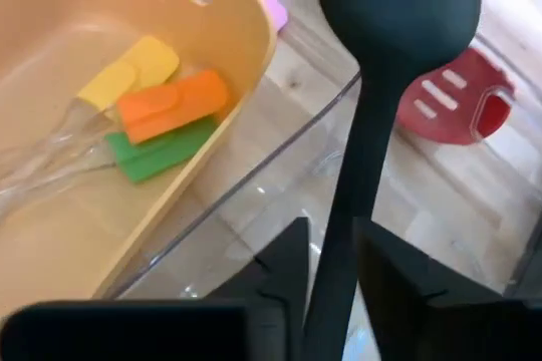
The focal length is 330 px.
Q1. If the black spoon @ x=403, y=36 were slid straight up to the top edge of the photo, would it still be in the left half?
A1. no

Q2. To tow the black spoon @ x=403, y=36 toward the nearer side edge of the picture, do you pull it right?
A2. yes

